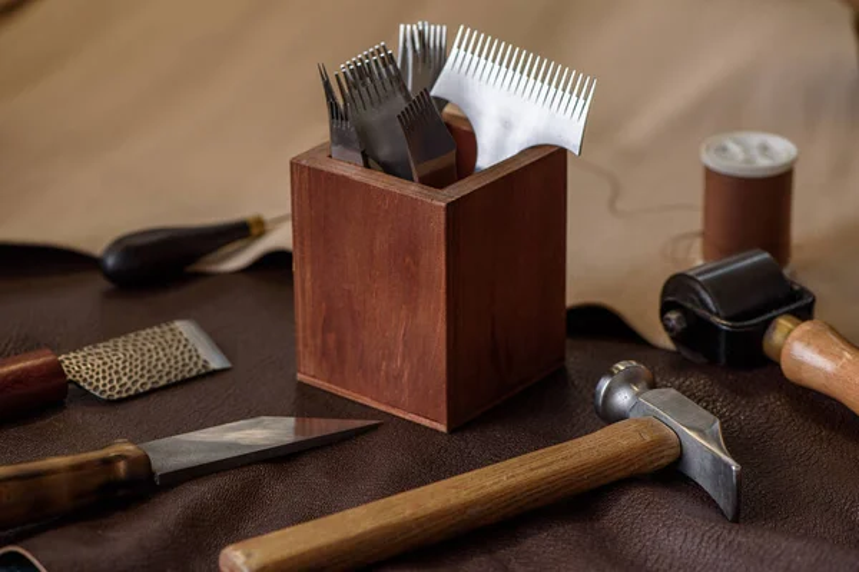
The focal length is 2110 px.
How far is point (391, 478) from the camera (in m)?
0.956
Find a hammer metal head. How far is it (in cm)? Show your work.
Position in the image: (683, 422)
Edges: (612, 371), (739, 489)
Size in the image = sqrt((739 - 612)^2 + (489 - 371)^2) = 173 px
True size: about 7.8 cm
Depth = focal length * true size / size in the image = 2110 * 7.8 / 173 = 95.1 cm
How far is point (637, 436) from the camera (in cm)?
93.6
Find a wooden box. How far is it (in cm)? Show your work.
Position in the image: (430, 283)
Edges: (295, 301), (564, 263)
Size in the image = sqrt((564 - 295)^2 + (301 - 263)^2) = 272 px
True size: about 12.8 cm
Depth = focal length * true size / size in the image = 2110 * 12.8 / 272 = 99.3 cm
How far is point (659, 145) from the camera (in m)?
1.269
